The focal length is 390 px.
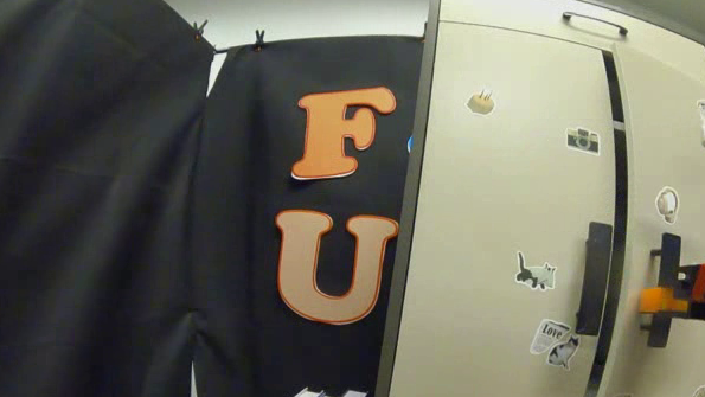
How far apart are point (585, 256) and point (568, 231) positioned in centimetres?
4.2

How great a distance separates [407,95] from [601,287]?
79.6 cm

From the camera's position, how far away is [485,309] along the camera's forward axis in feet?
1.332

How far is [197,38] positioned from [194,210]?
59.2cm

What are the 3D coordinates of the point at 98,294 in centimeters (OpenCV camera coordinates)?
(-54.6, 19.3, 65.7)

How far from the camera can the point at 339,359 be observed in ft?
2.916

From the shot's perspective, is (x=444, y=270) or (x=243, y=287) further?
(x=243, y=287)

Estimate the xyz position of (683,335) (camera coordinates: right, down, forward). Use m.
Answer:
(0.387, 0.151, 0.289)

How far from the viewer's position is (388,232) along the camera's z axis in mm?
913

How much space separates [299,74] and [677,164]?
3.304 ft

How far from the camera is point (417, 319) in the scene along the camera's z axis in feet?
1.370

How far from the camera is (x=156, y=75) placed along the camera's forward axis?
83.8cm

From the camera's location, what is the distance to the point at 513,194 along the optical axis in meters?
0.433

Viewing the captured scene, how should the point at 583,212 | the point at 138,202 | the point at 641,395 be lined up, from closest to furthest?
the point at 641,395
the point at 583,212
the point at 138,202

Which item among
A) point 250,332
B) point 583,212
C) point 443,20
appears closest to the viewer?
point 583,212

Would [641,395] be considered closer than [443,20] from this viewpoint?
Yes

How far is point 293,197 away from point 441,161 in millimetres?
605

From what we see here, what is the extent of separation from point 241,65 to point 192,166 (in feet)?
1.354

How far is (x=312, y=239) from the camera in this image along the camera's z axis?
3.135 ft

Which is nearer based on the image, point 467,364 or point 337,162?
point 467,364

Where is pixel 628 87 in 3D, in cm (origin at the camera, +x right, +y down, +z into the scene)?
(32.5, -18.2, 36.1)

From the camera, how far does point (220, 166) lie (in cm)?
104.2

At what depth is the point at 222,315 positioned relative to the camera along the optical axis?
96.5 centimetres
